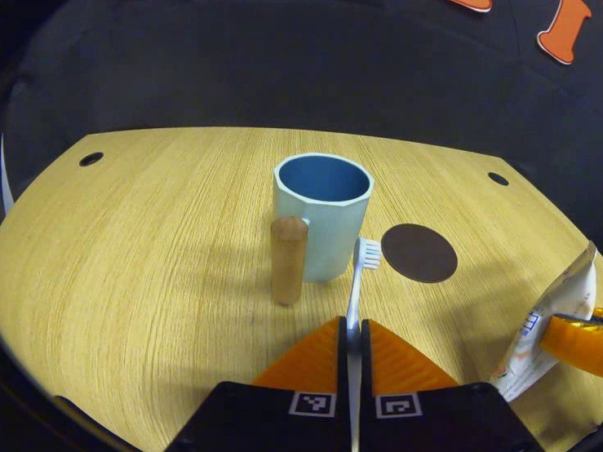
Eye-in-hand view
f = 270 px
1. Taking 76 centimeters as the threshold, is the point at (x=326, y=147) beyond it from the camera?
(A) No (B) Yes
A
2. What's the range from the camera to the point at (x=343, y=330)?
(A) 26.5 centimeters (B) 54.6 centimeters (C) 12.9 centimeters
C
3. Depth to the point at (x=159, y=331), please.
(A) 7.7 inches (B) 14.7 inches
A
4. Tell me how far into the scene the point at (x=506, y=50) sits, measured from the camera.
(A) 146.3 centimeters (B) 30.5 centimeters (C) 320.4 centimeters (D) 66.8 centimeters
B
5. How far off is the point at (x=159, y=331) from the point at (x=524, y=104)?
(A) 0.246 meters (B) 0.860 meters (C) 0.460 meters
B
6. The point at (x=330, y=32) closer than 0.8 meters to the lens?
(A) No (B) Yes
B
